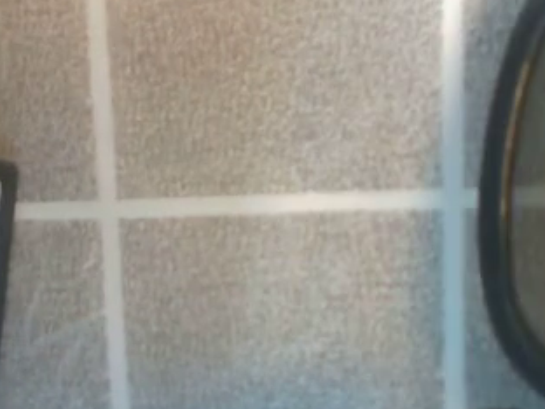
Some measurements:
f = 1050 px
**I'd like the distance from the camera to pixel (484, 39). A rough figure will do.**
Its depth is about 6 inches.

**Please report the distance between the lens and pixel (489, 144). A rough figure will do.**
That's 6 inches.

**Range to pixel (400, 235)? A rough figure will do.**
The depth is 6 inches.

**Could you estimate how far pixel (116, 217) is from the camera? A rough figure will do.**
Somewhere near 6 inches.

**Estimate depth: pixel (13, 11). A rough figure will do.**
Estimated at 6 inches.

**How far is pixel (341, 140) from where the picture was taken? A rough figure will do.**
Roughly 6 inches.

**how far away is pixel (435, 194) from the camera in this shot
A rough figure will do.**
I'd say 6 inches.

**Could you work out the distance between pixel (400, 235) and pixel (484, 39)? A rough figure will do.**
roughly 1 inch

